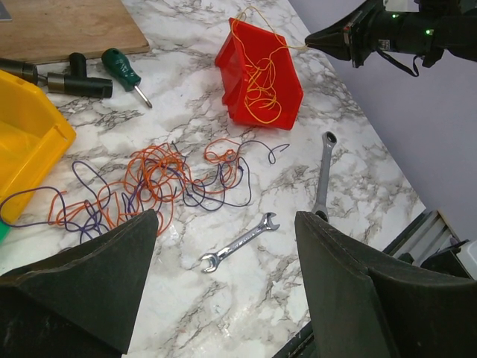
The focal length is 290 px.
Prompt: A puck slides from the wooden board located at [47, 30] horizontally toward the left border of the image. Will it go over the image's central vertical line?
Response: no

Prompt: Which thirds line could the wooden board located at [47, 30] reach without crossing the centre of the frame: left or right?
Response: left

